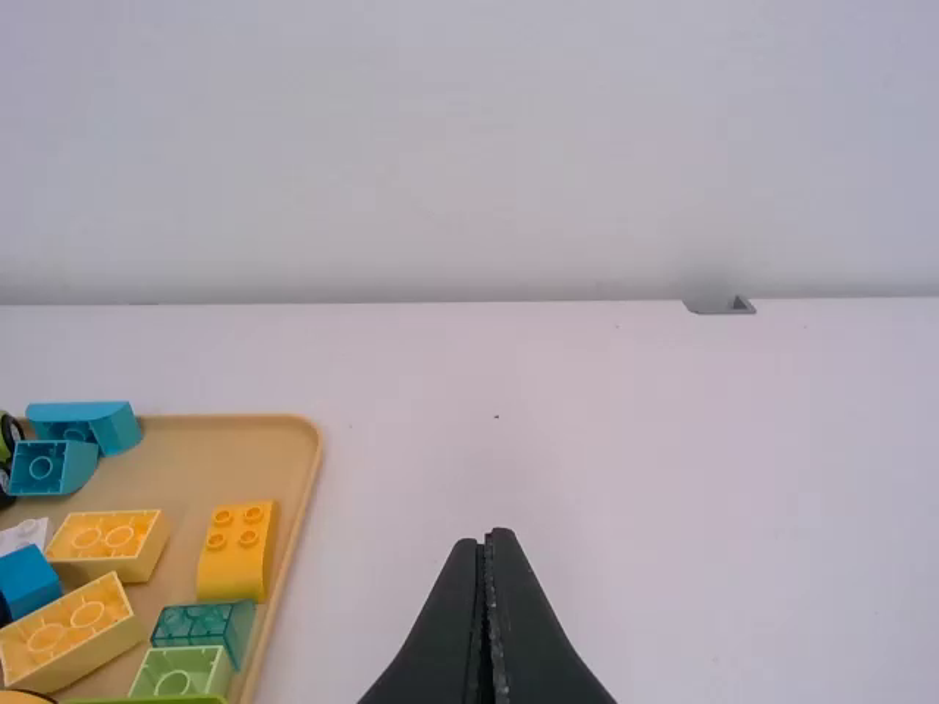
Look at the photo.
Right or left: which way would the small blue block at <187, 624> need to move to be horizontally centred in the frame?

right

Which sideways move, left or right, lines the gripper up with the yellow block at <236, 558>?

left

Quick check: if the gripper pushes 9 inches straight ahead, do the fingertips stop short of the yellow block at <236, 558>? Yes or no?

no

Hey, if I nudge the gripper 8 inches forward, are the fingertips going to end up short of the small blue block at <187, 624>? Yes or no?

no

